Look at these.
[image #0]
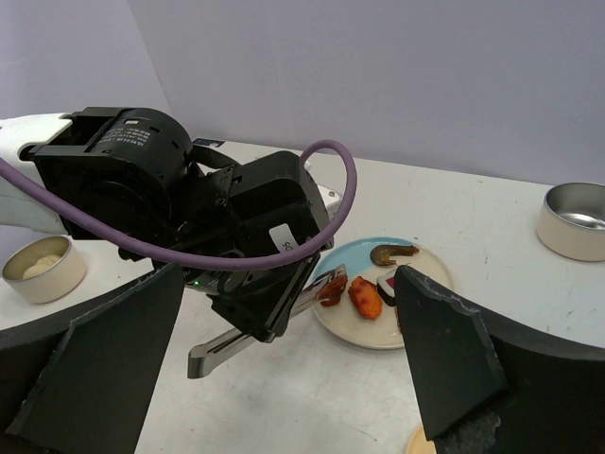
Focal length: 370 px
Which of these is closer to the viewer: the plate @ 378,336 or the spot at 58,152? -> the spot at 58,152
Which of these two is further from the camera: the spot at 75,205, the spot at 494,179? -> the spot at 494,179
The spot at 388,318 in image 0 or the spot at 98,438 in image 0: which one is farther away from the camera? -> the spot at 388,318 in image 0
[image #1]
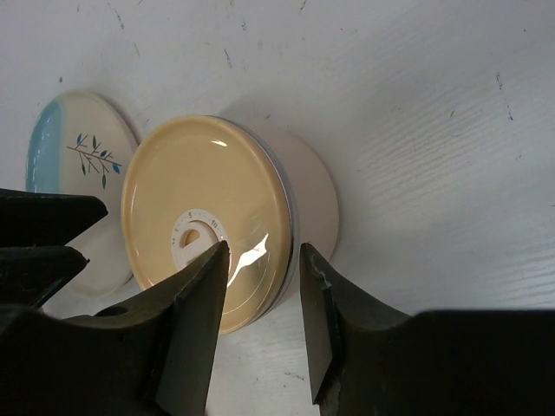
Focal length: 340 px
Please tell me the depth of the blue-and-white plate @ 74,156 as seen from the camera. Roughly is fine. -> 0.34 m
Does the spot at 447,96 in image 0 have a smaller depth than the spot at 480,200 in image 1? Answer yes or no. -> no
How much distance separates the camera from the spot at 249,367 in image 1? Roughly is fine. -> 0.26 m
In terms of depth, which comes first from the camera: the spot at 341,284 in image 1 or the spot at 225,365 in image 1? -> the spot at 341,284 in image 1
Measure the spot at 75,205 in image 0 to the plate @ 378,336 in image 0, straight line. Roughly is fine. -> 0.39 m
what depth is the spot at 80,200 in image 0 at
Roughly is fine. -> 0.20 m
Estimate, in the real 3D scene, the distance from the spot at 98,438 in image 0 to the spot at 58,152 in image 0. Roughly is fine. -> 0.16 m
